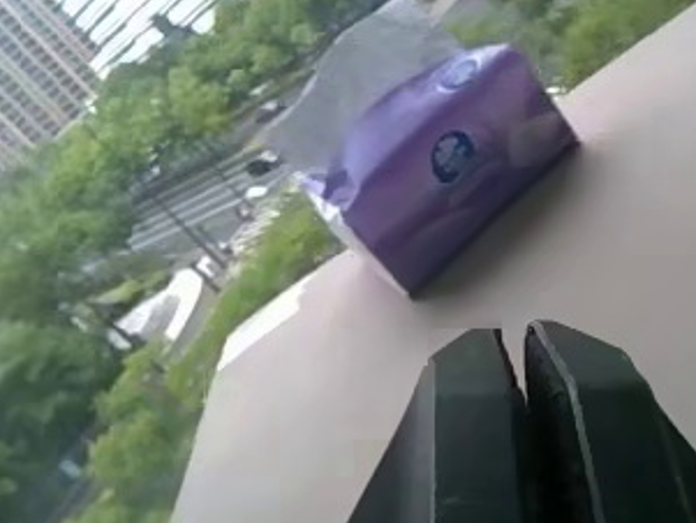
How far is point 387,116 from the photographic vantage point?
22.62 inches

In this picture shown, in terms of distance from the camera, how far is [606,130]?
0.514 m

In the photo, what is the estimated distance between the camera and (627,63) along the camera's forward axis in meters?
0.580

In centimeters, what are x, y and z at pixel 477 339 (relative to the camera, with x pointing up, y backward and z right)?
(-0.8, -9.3, 1.3)

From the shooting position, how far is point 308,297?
0.681 metres

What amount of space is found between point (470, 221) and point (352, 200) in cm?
7.3

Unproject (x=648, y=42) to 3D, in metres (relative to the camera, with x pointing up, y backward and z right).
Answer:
(0.142, -0.583, 0.195)

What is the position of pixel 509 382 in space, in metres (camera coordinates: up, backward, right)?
(-0.011, -0.082, 0.015)

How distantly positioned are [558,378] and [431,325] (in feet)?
1.329

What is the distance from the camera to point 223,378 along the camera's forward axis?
2.251 feet

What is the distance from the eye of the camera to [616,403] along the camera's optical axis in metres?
0.072

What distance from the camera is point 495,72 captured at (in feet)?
1.839

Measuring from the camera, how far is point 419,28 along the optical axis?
0.630m

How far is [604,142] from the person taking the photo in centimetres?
50.3
